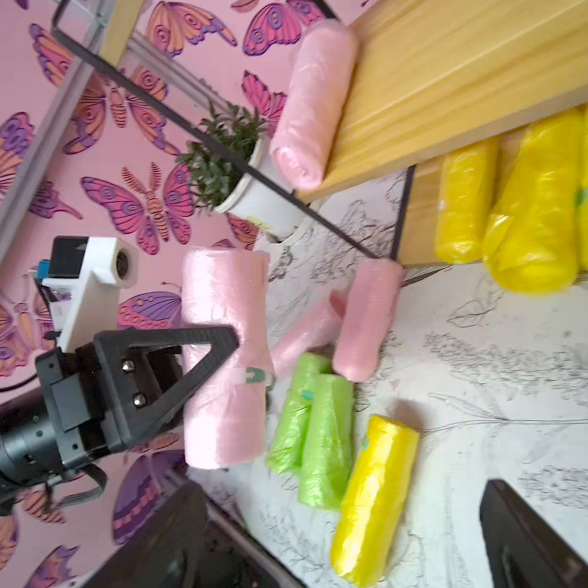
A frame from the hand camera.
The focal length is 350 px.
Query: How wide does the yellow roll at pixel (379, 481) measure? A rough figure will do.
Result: 55 millimetres
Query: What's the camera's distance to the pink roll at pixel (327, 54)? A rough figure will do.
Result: 306 millimetres
